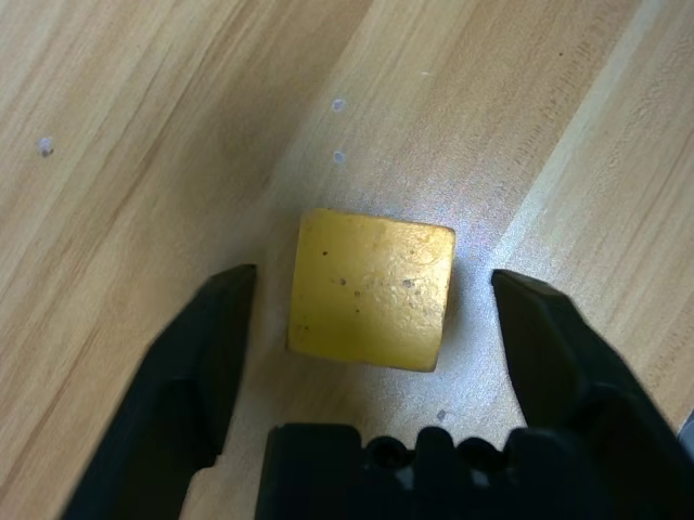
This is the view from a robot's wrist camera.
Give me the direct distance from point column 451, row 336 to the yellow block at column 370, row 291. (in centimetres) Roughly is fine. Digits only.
5
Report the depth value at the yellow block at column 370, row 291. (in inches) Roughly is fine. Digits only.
4
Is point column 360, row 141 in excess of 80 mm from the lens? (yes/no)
yes
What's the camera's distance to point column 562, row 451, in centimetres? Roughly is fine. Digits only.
6
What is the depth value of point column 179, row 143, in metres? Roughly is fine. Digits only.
0.14
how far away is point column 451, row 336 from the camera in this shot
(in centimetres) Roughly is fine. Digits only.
14
